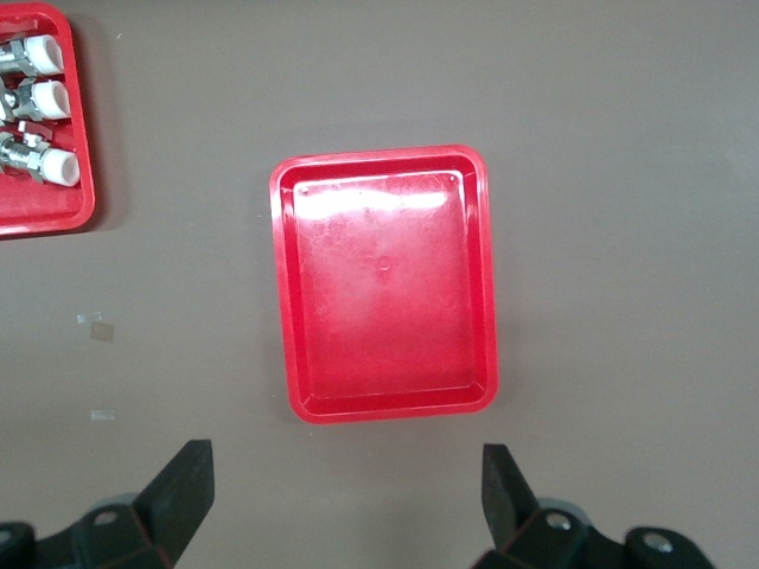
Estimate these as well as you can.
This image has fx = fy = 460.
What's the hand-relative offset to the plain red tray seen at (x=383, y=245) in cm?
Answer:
1.6 right, 6.1 up, 43.6 forward
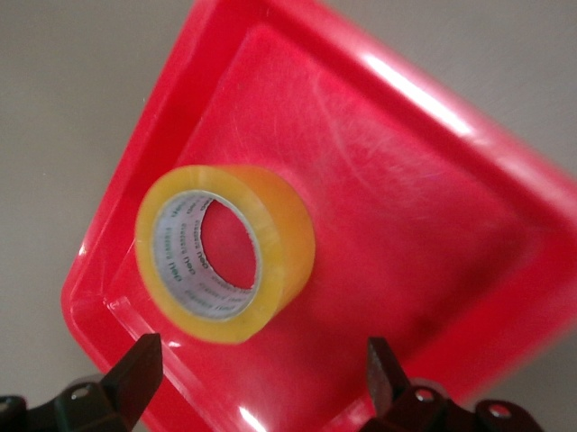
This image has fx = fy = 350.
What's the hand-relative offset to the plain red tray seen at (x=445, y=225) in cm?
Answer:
10.2 right, 5.0 up, 4.4 forward
